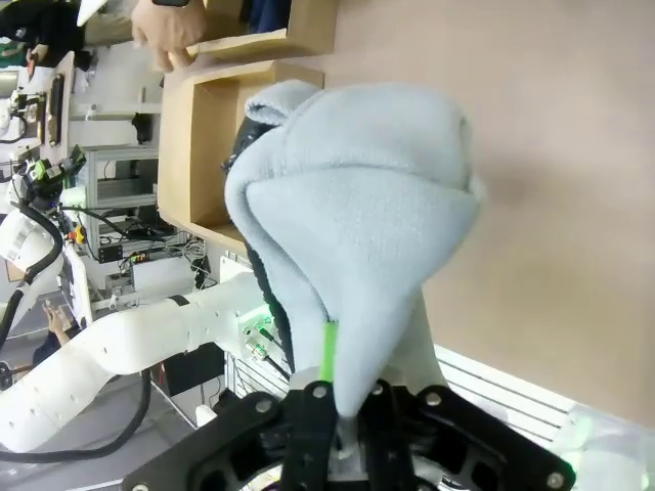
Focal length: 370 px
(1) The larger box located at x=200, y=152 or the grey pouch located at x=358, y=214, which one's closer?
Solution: The grey pouch.
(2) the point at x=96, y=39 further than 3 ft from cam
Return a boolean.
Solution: True
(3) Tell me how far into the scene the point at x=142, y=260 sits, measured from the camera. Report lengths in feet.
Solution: About 7.0 ft.
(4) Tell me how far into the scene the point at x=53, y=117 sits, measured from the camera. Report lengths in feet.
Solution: About 4.9 ft.
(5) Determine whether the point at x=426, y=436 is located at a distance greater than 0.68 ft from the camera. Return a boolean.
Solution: False
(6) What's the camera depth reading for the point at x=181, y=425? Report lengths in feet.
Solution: About 11.0 ft.
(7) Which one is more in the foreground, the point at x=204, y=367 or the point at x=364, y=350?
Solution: The point at x=364, y=350.
